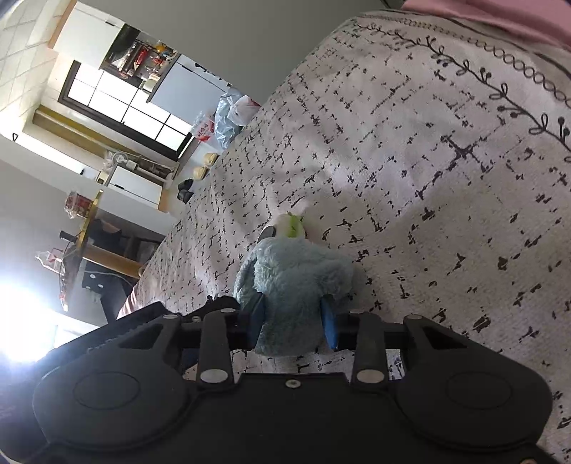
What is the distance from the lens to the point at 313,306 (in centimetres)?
13.3

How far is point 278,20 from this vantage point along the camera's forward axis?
962 millimetres

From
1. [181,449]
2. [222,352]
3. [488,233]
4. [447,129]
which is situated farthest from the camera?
[447,129]

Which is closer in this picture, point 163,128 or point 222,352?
point 222,352

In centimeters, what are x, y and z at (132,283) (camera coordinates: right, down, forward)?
(-92.3, 27.8, 130.0)

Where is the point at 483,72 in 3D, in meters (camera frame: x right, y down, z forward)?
(0.143, -0.123, 0.133)

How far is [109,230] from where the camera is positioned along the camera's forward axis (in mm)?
1378

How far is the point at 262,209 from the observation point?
31.3 centimetres

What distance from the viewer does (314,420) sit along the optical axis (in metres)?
0.043

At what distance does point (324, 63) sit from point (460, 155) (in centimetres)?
26.6

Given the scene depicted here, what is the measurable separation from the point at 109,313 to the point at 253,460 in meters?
1.712

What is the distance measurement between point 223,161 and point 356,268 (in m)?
0.374

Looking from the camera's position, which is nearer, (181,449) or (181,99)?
(181,449)

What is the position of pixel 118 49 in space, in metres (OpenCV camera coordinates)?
(-1.705, -1.807, 1.676)

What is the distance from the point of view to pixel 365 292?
6.65 inches

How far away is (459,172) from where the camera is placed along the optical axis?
0.144 meters

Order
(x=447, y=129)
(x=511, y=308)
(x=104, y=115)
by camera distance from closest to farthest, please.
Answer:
(x=511, y=308) < (x=447, y=129) < (x=104, y=115)

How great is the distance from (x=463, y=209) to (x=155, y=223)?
6.386 feet

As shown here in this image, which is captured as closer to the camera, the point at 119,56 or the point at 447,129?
the point at 447,129

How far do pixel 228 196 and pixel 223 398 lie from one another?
37.2 cm

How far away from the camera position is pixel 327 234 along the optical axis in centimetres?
21.9

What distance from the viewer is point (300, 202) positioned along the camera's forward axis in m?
0.262

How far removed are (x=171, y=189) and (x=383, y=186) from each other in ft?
9.642
